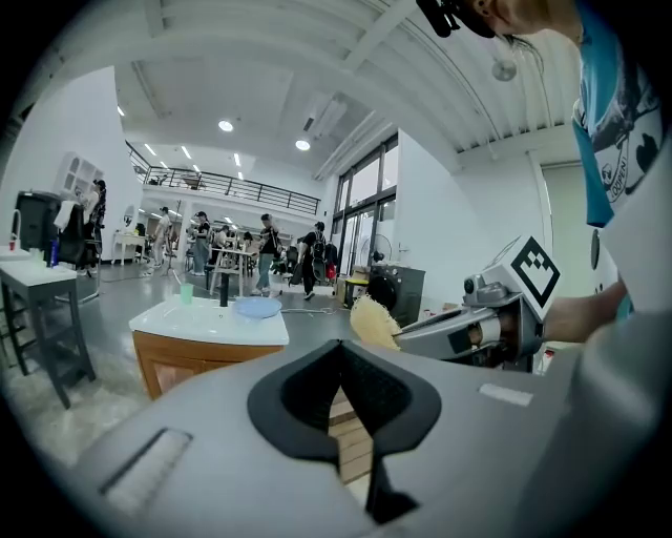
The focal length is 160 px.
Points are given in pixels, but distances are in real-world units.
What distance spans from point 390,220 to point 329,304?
232.0cm

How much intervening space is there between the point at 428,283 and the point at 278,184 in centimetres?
624.3

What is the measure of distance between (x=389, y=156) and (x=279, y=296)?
436.7cm

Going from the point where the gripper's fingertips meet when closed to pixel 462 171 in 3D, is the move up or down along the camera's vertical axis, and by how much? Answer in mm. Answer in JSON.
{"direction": "up", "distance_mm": 1401}

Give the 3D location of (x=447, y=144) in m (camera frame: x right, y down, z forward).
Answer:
(1.436, -1.606, 1.537)

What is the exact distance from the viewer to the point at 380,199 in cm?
370.7

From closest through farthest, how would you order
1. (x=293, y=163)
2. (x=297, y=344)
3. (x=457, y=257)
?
(x=297, y=344) < (x=457, y=257) < (x=293, y=163)

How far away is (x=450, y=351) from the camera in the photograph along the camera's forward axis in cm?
11.3

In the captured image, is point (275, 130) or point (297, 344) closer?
point (297, 344)

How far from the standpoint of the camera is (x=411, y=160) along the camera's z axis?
2568mm

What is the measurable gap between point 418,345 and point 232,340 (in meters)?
0.588

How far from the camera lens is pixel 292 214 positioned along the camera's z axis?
595.6 centimetres

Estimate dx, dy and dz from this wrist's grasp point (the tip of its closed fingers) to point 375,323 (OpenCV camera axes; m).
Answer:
(0.027, 0.001, 0.034)

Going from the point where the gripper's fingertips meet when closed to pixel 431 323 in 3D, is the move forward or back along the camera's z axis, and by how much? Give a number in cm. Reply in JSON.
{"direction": "forward", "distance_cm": 6.1}

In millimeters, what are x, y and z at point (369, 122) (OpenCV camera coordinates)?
(805, -3815, 3318)

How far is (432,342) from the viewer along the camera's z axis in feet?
0.399

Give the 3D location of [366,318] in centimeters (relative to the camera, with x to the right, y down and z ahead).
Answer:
(2.7, 5.1, 14.7)

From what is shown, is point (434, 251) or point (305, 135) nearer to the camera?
point (434, 251)

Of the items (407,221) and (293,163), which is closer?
(407,221)

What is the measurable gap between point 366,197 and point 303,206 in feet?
10.000

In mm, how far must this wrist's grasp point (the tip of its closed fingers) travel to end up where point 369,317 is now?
43

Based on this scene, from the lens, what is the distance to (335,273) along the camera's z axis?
16.570ft

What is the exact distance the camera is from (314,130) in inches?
169.46

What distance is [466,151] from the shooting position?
5.306 feet

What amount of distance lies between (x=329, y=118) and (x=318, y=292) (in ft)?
16.698

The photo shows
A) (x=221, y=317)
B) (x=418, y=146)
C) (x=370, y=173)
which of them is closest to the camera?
(x=221, y=317)

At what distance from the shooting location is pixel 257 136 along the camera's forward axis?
4.406 m
